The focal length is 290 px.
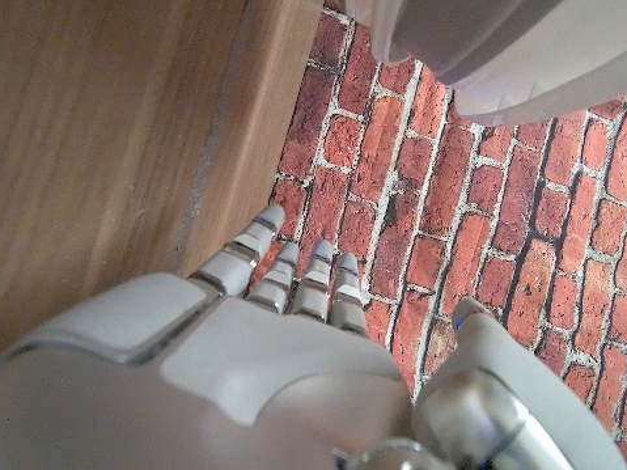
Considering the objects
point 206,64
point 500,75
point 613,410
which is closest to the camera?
point 500,75

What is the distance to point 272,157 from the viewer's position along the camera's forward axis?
469 mm

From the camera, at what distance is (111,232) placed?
0.555 feet

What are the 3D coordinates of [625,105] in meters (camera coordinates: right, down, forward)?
(0.607, -0.234, 0.502)

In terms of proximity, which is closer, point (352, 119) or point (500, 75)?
point (500, 75)

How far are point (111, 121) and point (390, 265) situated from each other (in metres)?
0.457

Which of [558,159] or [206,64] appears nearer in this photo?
[206,64]

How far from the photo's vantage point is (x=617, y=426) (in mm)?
493

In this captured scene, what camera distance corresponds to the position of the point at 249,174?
376 millimetres

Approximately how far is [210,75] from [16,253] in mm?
153

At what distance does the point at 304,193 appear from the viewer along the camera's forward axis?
20.54 inches

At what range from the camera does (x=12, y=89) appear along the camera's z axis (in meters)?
0.108

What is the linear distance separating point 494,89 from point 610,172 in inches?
23.78

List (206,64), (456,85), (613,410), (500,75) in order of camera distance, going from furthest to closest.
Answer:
(613,410), (206,64), (456,85), (500,75)

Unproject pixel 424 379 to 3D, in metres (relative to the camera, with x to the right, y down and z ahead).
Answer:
(0.212, 0.253, 0.521)

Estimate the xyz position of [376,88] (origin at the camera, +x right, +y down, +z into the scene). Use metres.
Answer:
(0.118, -0.248, 0.531)

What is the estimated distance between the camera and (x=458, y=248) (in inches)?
20.36

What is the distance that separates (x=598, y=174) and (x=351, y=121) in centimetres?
49.8

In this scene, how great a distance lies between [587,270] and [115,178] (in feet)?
2.387

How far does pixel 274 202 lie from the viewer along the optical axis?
0.520 meters

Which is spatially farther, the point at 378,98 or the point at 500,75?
the point at 378,98

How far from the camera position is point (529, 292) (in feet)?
1.660

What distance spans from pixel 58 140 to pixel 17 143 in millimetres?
14
